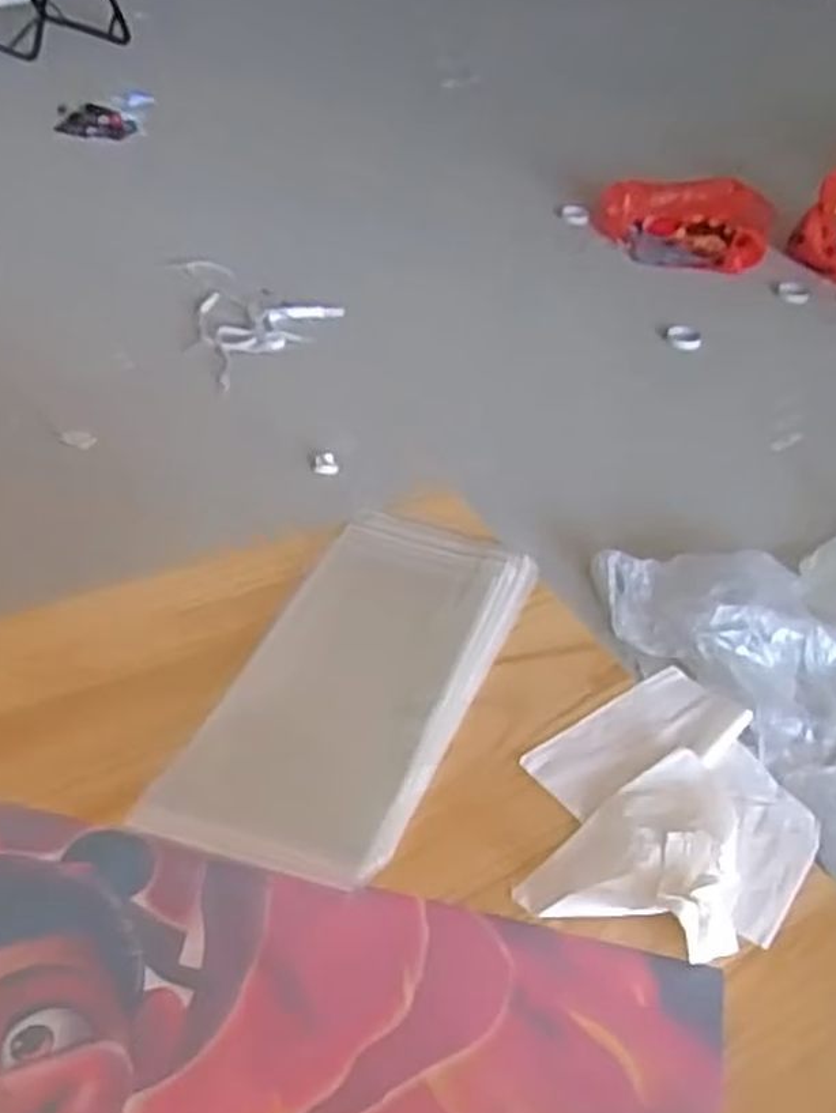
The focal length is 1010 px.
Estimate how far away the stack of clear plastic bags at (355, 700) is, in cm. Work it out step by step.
Opposite edges: (424, 524), (246, 862)
True span: about 27.4 cm
Apparent span = sqrt((424 - 246)^2 + (862 - 524)^2) = 382 px
Distance from the camera = focal length * true span / apparent span = 1010 * 27.4 / 382 = 72.4 cm
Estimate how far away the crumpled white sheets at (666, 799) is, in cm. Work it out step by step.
Opposite edges: (517, 886), (802, 886)
True span: about 18.8 cm
Apparent span = 802 - 517 = 285 px
Distance from the camera = focal length * true span / apparent span = 1010 * 18.8 / 285 = 66.6 cm
